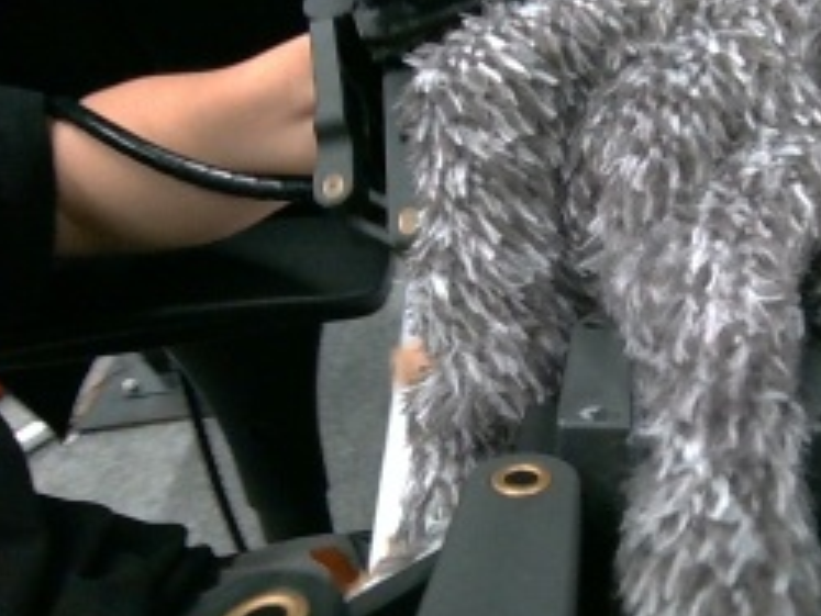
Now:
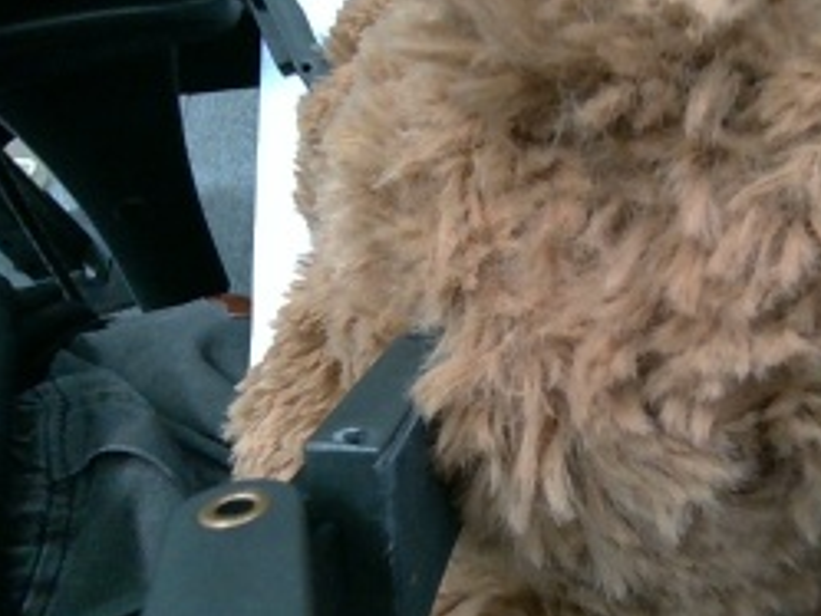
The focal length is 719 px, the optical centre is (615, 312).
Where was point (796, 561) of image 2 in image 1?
out of view
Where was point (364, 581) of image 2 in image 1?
on the gripper
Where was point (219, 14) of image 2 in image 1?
[376, 300]
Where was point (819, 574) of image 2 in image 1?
out of view
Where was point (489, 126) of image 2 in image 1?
out of view
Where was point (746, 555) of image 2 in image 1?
out of view
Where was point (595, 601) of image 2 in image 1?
out of view
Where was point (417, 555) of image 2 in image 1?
on the gripper
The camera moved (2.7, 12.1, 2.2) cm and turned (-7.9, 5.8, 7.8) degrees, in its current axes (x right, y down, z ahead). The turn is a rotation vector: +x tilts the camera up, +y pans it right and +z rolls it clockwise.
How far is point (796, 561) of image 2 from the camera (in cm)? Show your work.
Same point in image 1: out of view, so can't triangulate
Estimated depth ≈ 9.1 cm
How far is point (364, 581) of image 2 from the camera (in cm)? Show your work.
Same point in image 1: it moves with the camera, so can't triangulate
Estimated depth ≈ 7.0 cm
